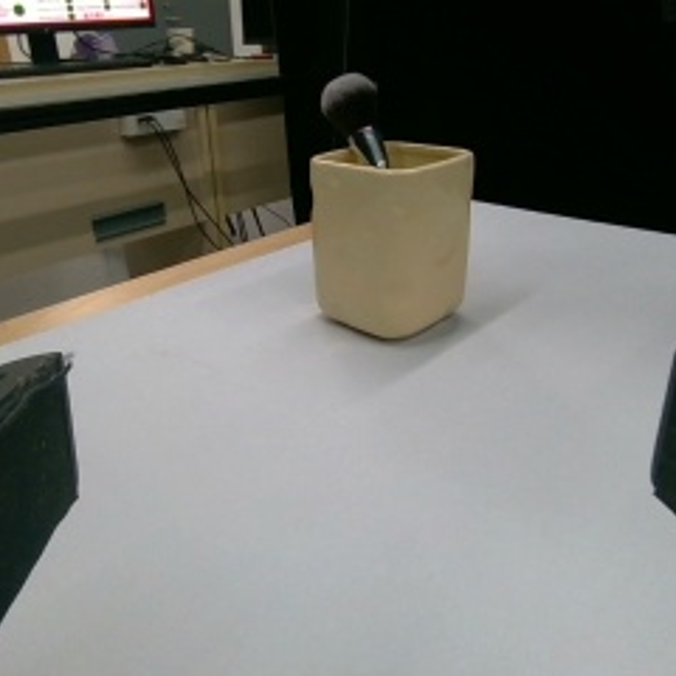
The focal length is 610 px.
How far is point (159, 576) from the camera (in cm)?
23.2
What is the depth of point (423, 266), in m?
0.37
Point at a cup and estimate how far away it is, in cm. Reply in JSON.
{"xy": [390, 212], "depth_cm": 35.1}
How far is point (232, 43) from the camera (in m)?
3.44
